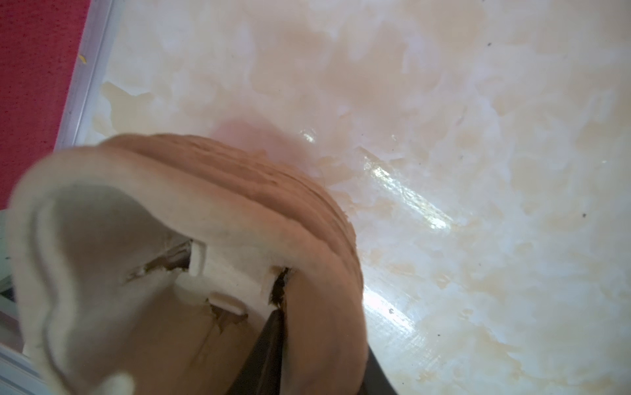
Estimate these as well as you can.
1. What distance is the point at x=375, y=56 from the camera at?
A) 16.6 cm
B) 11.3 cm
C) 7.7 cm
B) 11.3 cm
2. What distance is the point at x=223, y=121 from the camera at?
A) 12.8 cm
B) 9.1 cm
A) 12.8 cm
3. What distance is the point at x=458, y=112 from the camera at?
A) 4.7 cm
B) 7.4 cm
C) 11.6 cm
C) 11.6 cm
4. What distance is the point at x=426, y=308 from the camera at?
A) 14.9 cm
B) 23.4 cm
A) 14.9 cm
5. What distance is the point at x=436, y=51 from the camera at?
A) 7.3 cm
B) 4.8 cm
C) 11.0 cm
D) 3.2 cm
C) 11.0 cm
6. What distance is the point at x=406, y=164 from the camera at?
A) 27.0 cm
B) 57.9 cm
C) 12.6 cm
C) 12.6 cm
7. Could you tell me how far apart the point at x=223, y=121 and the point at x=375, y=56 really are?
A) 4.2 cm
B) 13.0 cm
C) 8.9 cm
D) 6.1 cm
C) 8.9 cm
